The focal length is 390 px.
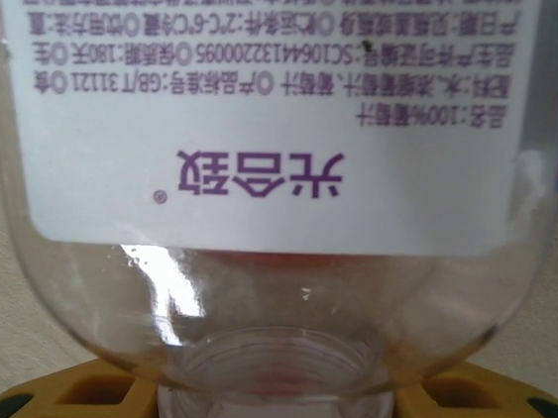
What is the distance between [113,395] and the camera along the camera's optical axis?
0.236 feet

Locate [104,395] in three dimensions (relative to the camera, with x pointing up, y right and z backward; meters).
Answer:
(-0.035, -0.033, -0.072)

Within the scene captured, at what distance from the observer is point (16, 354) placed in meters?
0.10

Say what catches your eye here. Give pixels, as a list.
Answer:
- white-label bottle (278,303)

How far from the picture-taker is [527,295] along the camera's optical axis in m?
0.08

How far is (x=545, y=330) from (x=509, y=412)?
0.04m

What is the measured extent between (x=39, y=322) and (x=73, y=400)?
0.04 meters

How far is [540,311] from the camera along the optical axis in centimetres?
8.7

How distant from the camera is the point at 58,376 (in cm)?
6.9

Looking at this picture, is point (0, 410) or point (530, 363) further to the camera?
point (530, 363)

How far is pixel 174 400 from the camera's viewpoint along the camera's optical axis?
0.06 meters

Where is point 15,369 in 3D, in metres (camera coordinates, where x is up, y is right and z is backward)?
(-0.042, -0.069, -0.100)

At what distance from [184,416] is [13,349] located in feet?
0.21

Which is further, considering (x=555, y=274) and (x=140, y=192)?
(x=555, y=274)

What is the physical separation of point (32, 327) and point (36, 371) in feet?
0.04

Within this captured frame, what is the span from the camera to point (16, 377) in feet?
0.33

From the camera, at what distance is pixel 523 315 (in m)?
0.09
